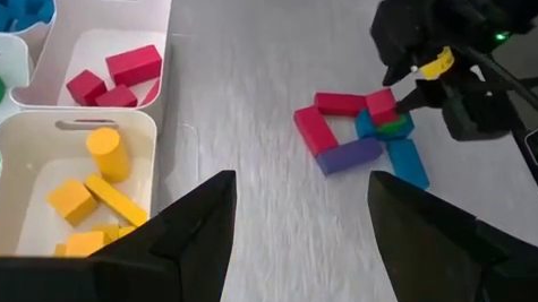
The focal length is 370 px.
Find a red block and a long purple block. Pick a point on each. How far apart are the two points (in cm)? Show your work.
Red block: at (135, 66), depth ≈ 43.2 cm
Long purple block: at (353, 154), depth ≈ 42.1 cm
Gap in the image plane ≈ 27.5 cm
Depth gap = 43.2 - 42.1 = 1.1 cm
Distance = √(gap in the image plane² + depth gap²) = √(27.5² + 1.1²) = 27.5 cm
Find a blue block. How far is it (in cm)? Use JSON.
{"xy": [407, 154], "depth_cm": 43.0}
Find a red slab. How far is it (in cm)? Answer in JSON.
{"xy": [336, 104], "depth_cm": 45.5}
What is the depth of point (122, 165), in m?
0.367
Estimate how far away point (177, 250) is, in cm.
6.3
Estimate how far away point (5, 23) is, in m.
0.459
